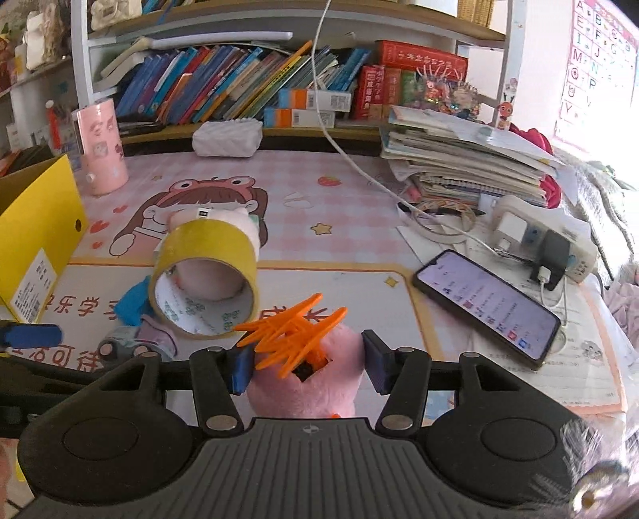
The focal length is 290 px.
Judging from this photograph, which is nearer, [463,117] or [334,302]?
[334,302]

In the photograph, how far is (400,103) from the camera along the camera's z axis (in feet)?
1.999

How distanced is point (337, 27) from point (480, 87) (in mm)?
356

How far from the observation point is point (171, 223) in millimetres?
219

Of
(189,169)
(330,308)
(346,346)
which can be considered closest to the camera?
(346,346)

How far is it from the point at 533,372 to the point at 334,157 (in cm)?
48.0

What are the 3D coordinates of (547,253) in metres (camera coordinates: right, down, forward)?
(0.271, -0.014, 0.258)

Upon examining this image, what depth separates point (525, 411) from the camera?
5.0 cm

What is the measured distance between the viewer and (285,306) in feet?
0.853

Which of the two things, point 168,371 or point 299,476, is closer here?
point 299,476

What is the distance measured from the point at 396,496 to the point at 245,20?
76.4 cm

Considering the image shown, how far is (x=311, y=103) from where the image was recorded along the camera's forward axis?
1.733 ft

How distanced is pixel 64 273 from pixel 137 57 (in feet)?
1.721

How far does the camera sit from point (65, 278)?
0.881ft

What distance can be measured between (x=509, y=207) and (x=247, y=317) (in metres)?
0.340

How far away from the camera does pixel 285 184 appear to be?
441mm

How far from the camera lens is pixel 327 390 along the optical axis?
0.105 metres

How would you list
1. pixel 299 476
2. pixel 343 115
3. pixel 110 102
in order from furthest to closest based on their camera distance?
pixel 343 115, pixel 110 102, pixel 299 476

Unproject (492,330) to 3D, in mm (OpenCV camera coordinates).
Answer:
(162, 57, 223)

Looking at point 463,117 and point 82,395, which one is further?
point 463,117

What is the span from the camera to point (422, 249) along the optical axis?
0.330 metres

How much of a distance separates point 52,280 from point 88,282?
0.173 feet

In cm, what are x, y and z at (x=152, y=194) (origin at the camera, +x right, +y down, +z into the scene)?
(-24.5, -11.2, 41.6)
